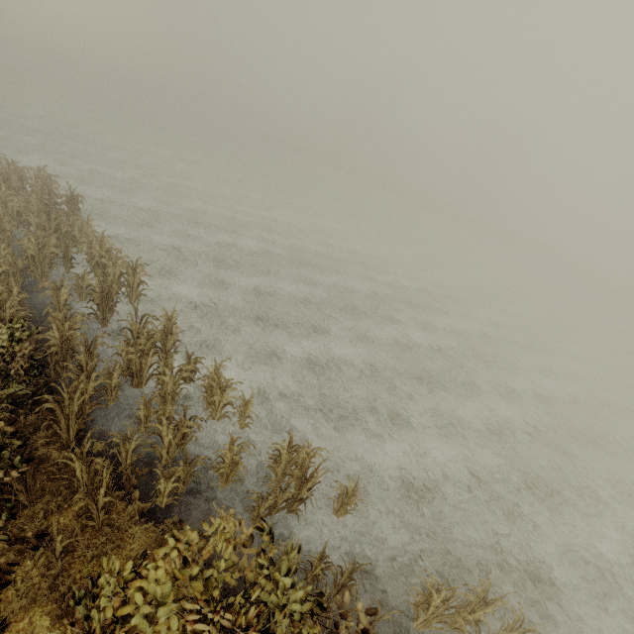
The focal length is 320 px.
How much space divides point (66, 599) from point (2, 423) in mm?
2910

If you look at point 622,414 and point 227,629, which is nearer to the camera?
point 227,629

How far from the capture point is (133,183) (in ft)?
72.0

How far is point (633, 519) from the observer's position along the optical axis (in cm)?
1070

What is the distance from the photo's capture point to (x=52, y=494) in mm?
6137

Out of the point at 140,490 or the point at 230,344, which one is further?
the point at 230,344

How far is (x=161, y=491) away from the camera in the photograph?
6.29 metres

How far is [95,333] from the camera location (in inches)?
391

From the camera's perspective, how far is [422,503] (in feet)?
28.5

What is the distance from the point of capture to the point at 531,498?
10.0m

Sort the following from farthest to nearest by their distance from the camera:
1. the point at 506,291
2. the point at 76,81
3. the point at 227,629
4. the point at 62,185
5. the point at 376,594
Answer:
1. the point at 76,81
2. the point at 506,291
3. the point at 62,185
4. the point at 376,594
5. the point at 227,629

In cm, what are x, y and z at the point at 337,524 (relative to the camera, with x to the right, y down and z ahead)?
(48, 493, 752)

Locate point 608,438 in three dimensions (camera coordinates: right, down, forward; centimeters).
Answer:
(1318, 548, 1432)

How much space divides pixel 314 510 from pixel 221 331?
22.9ft

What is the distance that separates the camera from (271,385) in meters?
10.5

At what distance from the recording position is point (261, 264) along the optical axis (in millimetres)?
17688

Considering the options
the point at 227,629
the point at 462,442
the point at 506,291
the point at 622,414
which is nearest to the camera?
the point at 227,629

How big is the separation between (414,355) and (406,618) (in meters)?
9.85

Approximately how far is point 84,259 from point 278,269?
8.80 meters

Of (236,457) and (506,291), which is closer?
(236,457)

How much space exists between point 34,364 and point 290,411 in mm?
6315
